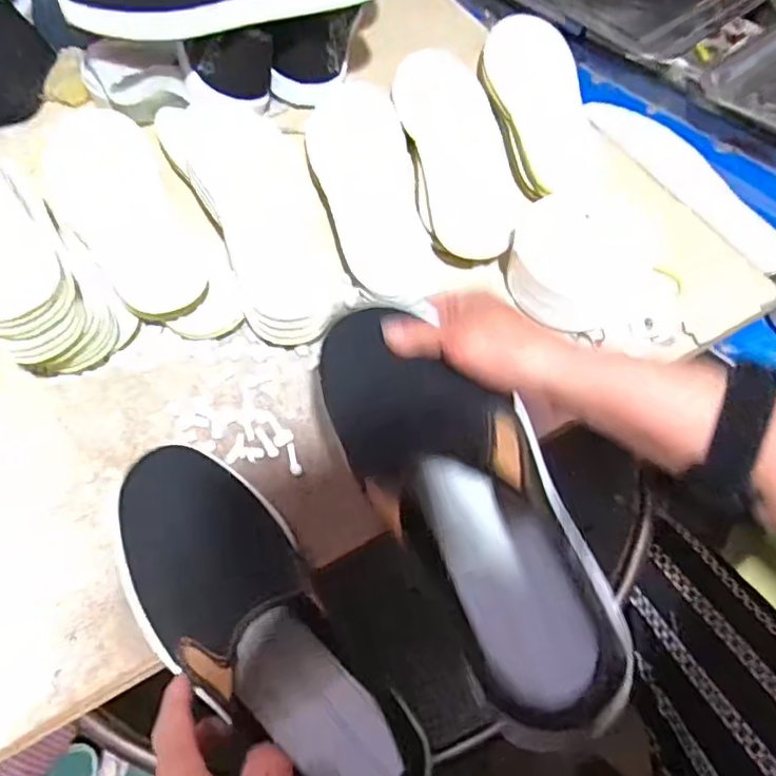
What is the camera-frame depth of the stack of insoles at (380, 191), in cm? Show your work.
Edge pixels: (343, 83), (416, 301)
True size across the line of sight ≈ 20.6 cm
Size in the image = √((416 − 343)² + (301 − 83)²) = 230 px
Focal length ≈ 620 px
Distance from the camera = focal length × true size ÷ size in the image = 620 × 20.6 ÷ 230 = 55.5 cm
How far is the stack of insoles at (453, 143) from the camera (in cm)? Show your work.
Edge pixels: (429, 49), (482, 263)
True size across the line of sight ≈ 20.7 cm
Size in the image = √((482 − 429)² + (263 − 49)²) = 220 px
Distance from the camera = focal length × true size ÷ size in the image = 620 × 20.7 ÷ 220 = 58.3 cm
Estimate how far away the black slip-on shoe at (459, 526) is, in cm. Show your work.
Edge pixels: (359, 310), (606, 731)
True size across the line of sight ≈ 25.6 cm
Size in the image = √((606 − 359)² + (731 − 310)²) = 488 px
Distance from the camera = focal length × true size ÷ size in the image = 620 × 25.6 ÷ 488 = 32.5 cm
